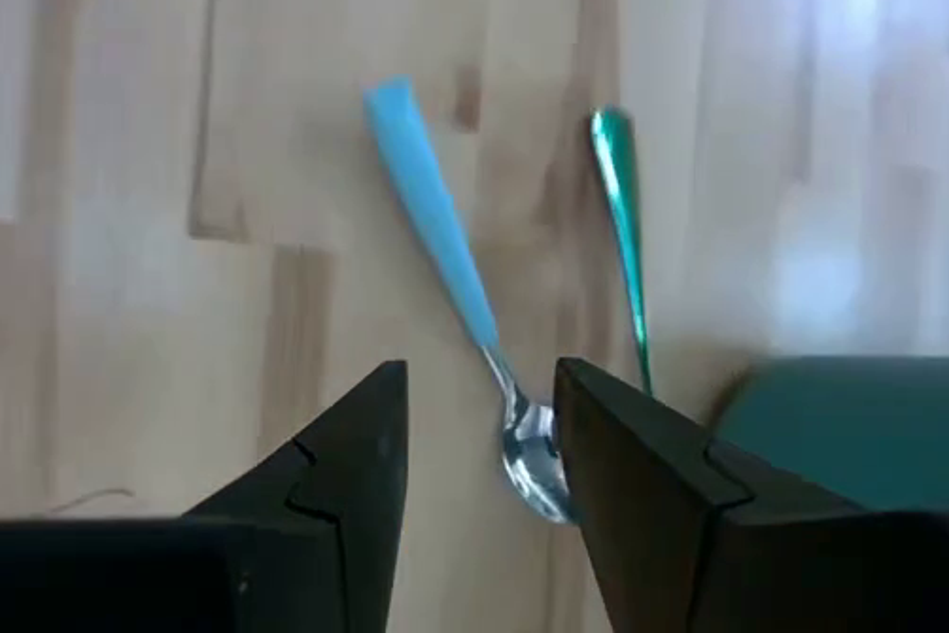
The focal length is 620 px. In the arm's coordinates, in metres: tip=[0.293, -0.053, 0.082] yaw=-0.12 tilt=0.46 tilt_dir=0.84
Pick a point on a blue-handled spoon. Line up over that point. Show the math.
Blue-handled spoon: at (450, 252)
Where the gripper would land: (386, 353)
Offset right in the image ≈ 0.019 m
Offset up in the image ≈ 0.034 m
Image right, in the arm's axes = (cos(yaw), sin(yaw)) = (cos(-0.12), sin(-0.12)) = (0.993, -0.120)
Image up, in the arm's axes = (-sin(yaw), cos(yaw)) = (0.120, 0.993)
Move = offset right × image right + offset up × image up = 0.019 × (0.993, -0.120) + 0.034 × (0.120, 0.993) = (0.023, 0.031) m
Goal = tip + move = (0.293, -0.053) + (0.023, 0.031) = (0.316, -0.022) m
Distance to move = √(0.023² + 0.031²) = 0.039 m
Already lined up (within 0.02 m)? 0.039 ≥ 0.02, so no
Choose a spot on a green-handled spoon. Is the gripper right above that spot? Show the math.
Green-handled spoon: at (622, 208)
Where the gripper would land: (386, 353)
Offset right in the image ≈ 0.085 m
Offset up in the image ≈ 0.050 m
Image right, in the arm's axes = (cos(yaw), sin(yaw)) = (cos(-0.12), sin(-0.12)) = (0.993, -0.120)
Image up, in the arm's axes = (-sin(yaw), cos(yaw)) = (0.120, 0.993)
Move = offset right × image right + offset up × image up = 0.085 × (0.993, -0.120) + 0.050 × (0.120, 0.993) = (0.090, 0.039) m
Goal = tip + move = (0.293, -0.053) + (0.090, 0.039) = (0.383, -0.014) m
Distance to move = √(0.090² + 0.039²) = 0.098 m
Lined up (within 0.02 m)? 0.098 ≥ 0.02, so no
